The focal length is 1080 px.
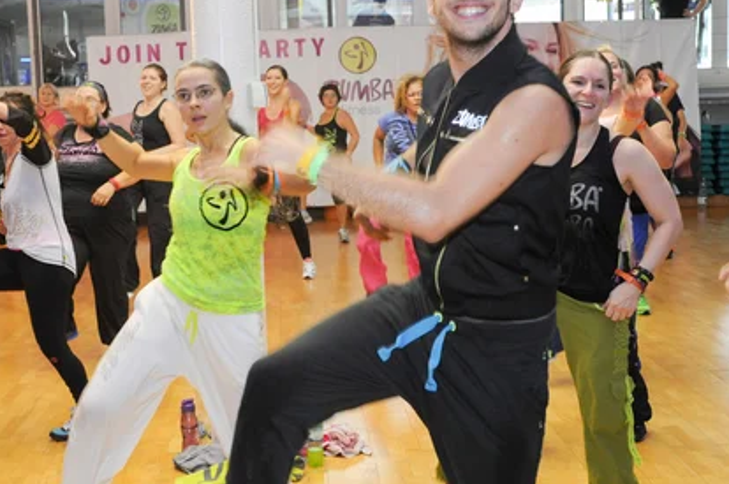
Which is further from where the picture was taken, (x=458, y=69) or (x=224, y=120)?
(x=224, y=120)

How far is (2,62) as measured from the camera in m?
17.2

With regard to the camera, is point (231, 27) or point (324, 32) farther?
point (324, 32)

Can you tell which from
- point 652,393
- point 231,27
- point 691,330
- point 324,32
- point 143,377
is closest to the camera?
point 143,377

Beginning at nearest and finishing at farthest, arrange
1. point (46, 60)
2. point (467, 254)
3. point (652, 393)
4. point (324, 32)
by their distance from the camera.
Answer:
point (467, 254) < point (652, 393) < point (324, 32) < point (46, 60)

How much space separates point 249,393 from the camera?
8.57 feet

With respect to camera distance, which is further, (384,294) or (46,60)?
(46,60)

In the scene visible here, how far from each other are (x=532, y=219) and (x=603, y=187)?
160 centimetres

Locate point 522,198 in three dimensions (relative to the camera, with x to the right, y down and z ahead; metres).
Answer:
(0.35, -0.10, 2.45)

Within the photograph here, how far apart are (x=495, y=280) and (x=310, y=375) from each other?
49cm

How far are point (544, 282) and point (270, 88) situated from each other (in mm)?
7762

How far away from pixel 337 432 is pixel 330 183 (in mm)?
2899

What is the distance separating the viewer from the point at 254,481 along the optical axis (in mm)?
2604

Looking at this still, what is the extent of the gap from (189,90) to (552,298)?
1.63m

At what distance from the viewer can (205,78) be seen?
370 cm

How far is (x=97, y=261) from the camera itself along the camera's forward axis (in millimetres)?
6347

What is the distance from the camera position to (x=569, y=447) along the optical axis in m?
5.04

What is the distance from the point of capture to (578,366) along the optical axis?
3933mm

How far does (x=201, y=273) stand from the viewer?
3526 millimetres

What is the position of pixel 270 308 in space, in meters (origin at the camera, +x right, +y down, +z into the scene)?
(-0.72, 0.51, 8.33)

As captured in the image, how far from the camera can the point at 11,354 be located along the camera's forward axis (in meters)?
7.08

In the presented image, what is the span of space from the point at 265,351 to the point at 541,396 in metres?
1.21

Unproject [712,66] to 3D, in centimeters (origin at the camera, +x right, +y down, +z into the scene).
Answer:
(549, -278, 1730)
